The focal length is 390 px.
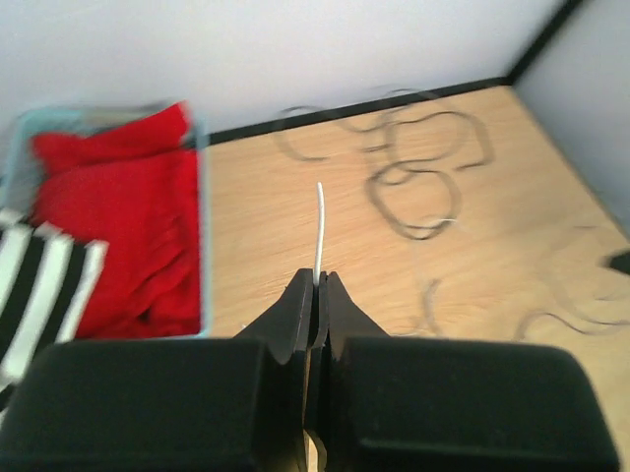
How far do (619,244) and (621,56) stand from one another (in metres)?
0.324

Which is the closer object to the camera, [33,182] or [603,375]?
[33,182]

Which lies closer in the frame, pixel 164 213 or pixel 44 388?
pixel 44 388

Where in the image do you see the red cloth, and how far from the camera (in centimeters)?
[128,226], 44.6 centimeters

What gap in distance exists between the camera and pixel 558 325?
557 mm

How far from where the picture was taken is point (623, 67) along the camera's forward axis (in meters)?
0.654

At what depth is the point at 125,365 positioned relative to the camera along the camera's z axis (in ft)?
0.107

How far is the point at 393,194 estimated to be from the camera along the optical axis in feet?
1.992

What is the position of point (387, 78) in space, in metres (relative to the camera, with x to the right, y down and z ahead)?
(0.133, -0.279, 0.677)

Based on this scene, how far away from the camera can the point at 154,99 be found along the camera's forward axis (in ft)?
1.677

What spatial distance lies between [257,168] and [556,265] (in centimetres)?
49.8

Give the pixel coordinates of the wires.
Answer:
(424, 167)

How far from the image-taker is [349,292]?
1.705 ft

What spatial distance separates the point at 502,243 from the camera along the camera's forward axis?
605mm

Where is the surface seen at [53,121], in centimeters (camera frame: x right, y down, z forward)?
(-31.2, -13.7, 45.9)

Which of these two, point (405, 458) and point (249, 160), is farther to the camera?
point (249, 160)

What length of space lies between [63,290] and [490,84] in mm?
851

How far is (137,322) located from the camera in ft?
1.370

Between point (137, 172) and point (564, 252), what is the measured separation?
2.144 ft
